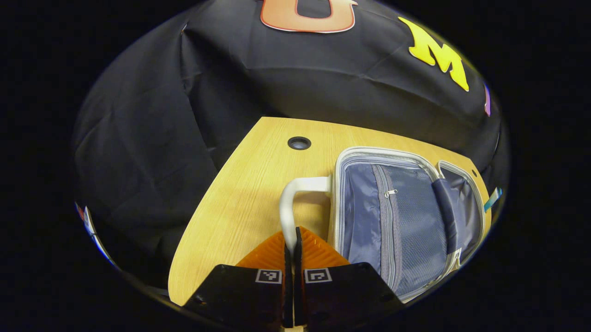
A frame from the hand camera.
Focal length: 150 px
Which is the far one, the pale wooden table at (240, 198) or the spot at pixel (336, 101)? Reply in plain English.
Between the pale wooden table at (240, 198) and the spot at pixel (336, 101), the one lying at greater depth is the spot at pixel (336, 101).
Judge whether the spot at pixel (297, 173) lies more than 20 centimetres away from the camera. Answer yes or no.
yes
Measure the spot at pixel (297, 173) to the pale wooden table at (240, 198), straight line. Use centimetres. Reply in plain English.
The spot at pixel (297, 173) and the pale wooden table at (240, 198) are 10.2 centimetres apart.
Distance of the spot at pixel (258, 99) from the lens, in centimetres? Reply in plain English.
Looking through the camera, the spot at pixel (258, 99) is about 38.5 centimetres away.
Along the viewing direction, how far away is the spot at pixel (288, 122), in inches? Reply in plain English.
The spot at pixel (288, 122) lies at roughly 15.7 inches from the camera.
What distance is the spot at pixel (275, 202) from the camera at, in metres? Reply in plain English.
The camera sees the spot at pixel (275, 202) at a depth of 0.197 metres.
